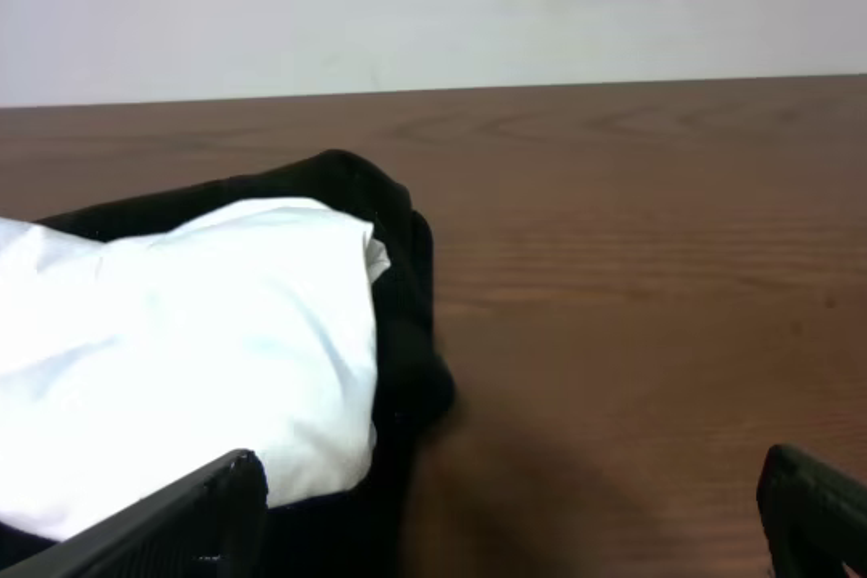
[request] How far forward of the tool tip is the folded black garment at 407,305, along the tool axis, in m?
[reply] 0.140 m
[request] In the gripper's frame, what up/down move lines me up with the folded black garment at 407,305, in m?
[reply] down by 0.040 m
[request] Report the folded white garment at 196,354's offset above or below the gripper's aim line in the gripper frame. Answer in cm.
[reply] down by 2.2 cm
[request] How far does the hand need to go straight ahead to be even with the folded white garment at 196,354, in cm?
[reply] 7.3 cm
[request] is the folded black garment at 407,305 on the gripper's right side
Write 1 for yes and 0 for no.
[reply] 0
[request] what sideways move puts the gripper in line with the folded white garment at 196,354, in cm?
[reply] left by 10.1 cm
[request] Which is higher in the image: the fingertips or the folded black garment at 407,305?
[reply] the folded black garment at 407,305
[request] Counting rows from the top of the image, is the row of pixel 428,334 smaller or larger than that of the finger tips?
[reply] smaller
